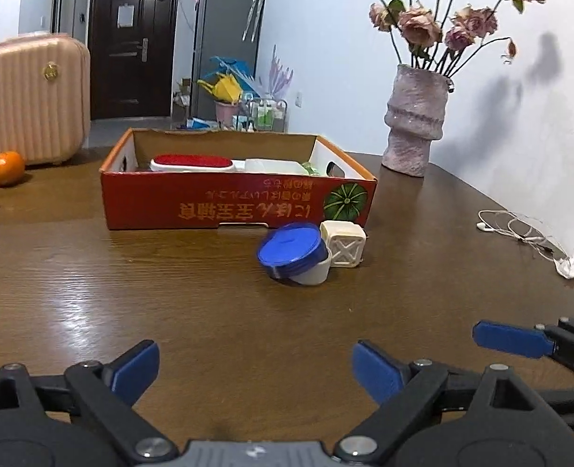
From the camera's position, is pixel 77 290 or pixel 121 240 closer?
pixel 77 290

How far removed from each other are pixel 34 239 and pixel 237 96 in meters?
2.476

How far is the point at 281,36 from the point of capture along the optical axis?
2.239 meters

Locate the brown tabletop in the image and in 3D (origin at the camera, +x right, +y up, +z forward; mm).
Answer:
(70, 283), at (-201, -44, 280)

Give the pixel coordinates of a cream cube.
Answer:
(344, 242)

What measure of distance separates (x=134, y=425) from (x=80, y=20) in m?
4.929

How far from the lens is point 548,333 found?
0.167 m

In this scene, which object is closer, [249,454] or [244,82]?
[249,454]

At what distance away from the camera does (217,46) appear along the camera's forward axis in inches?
108.66

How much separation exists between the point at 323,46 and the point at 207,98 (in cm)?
159.9

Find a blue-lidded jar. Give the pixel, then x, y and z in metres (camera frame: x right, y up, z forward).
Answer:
(297,253), at (0.009, -0.019, 0.320)

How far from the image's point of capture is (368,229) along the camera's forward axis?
47.0 centimetres

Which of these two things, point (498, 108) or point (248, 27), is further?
point (248, 27)

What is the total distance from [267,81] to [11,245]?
8.423 feet

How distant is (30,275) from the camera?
0.277m

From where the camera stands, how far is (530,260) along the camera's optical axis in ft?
1.575

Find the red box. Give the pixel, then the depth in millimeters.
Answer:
[236, 206], 396 millimeters

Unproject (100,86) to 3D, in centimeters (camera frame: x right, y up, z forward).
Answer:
(-247.0, 204.9, 398.1)

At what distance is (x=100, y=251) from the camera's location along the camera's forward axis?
1.094ft

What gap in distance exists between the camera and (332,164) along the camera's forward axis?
551mm

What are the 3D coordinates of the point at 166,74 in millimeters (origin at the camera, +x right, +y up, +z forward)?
(-1587, 2192, 4242)
